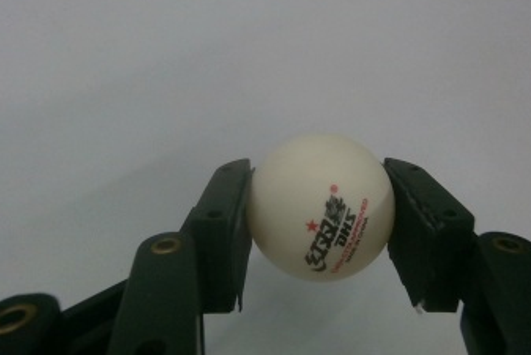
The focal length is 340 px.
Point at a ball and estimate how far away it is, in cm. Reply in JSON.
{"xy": [322, 207], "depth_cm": 6.9}
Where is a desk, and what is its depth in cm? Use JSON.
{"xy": [107, 71], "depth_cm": 17.6}
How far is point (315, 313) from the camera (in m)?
0.142
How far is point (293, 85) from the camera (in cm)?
19.4
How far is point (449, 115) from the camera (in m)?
0.205
